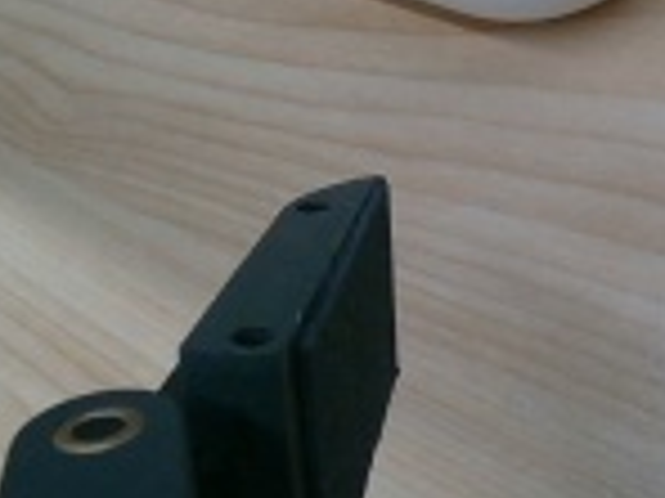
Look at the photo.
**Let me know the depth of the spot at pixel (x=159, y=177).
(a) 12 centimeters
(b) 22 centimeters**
b

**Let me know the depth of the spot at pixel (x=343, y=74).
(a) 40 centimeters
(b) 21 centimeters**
b

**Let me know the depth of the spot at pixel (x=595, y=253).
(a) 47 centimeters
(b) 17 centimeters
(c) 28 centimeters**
b

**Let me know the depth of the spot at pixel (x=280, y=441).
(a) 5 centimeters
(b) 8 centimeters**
b

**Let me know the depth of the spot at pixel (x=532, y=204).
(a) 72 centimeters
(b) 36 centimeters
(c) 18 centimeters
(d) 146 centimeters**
c

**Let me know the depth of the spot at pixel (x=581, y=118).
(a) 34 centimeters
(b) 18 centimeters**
b

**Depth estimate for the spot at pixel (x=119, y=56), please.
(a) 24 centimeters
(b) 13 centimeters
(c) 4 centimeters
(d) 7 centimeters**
a

